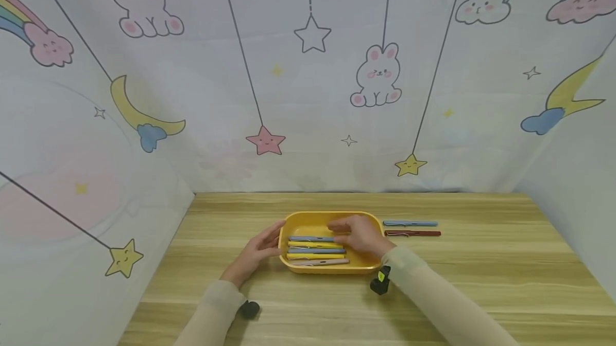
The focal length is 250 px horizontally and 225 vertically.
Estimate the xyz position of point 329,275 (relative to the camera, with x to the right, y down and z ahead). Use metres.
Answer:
(0.051, 0.260, 0.577)

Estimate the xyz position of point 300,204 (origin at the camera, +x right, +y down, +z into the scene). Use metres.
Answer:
(-0.021, 0.102, 0.746)

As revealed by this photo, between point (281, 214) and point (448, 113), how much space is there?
20.28 inches

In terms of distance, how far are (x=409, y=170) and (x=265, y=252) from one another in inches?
18.45

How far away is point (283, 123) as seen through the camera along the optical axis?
62.8cm

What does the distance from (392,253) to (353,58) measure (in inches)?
16.89

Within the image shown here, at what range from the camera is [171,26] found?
480 millimetres

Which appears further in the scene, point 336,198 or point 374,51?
point 336,198

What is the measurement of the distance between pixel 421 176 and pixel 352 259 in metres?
0.345

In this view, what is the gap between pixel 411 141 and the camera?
654 millimetres

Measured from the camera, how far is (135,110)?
23.33 inches

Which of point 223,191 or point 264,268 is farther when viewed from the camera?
point 223,191

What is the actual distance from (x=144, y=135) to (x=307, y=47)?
441mm

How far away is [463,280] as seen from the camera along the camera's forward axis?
21.30 inches

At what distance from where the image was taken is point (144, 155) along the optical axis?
1.963ft

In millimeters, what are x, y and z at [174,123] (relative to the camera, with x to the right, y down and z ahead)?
(-334, -136, 632)

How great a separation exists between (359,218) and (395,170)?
24.0cm

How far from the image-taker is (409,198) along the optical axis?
75.0cm

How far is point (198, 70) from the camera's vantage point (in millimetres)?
543

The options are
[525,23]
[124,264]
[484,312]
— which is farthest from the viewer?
[124,264]

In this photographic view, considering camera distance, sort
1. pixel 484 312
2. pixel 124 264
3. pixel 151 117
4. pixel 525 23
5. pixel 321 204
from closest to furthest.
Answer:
pixel 484 312 → pixel 525 23 → pixel 124 264 → pixel 151 117 → pixel 321 204

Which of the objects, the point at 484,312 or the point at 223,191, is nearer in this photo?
the point at 484,312

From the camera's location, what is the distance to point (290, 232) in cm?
65.3
